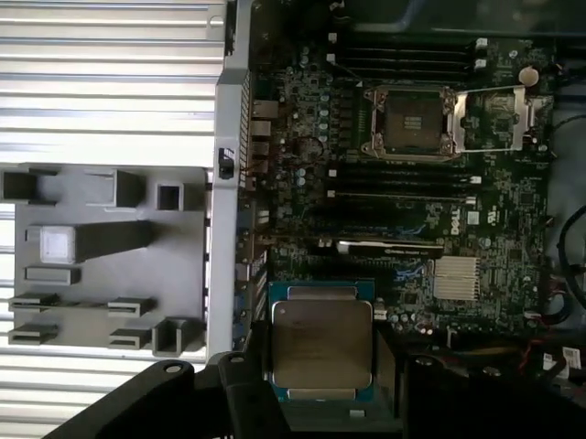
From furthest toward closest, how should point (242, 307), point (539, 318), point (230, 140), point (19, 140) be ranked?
point (19, 140), point (539, 318), point (242, 307), point (230, 140)

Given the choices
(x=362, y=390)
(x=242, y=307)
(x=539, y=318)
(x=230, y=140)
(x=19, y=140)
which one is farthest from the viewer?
(x=19, y=140)

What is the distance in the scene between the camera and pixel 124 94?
404 mm

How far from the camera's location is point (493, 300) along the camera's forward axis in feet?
1.235

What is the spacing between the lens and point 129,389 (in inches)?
3.61

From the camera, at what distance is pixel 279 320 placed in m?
0.156

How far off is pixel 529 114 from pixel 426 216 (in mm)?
131

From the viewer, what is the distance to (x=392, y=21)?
355mm

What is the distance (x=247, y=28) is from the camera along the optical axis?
0.241 meters

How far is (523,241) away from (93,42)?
51.8 cm

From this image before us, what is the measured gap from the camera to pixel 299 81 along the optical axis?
1.229ft

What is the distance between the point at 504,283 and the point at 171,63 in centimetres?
43.2

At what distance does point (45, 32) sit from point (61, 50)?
28mm

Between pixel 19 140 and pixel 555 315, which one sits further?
pixel 19 140

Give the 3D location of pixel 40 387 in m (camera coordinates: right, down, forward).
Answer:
(-0.300, 0.194, 0.424)

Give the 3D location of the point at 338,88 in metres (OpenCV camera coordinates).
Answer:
(0.046, -0.140, 0.373)

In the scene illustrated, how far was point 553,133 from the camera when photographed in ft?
1.255

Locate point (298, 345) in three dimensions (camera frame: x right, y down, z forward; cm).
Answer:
(0.2, 5.2, 15.5)

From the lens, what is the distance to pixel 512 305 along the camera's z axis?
37.6 centimetres

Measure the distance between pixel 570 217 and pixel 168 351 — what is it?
443 millimetres

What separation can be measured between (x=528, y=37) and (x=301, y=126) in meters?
0.248

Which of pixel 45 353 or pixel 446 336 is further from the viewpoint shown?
pixel 45 353

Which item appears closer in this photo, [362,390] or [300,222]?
[362,390]
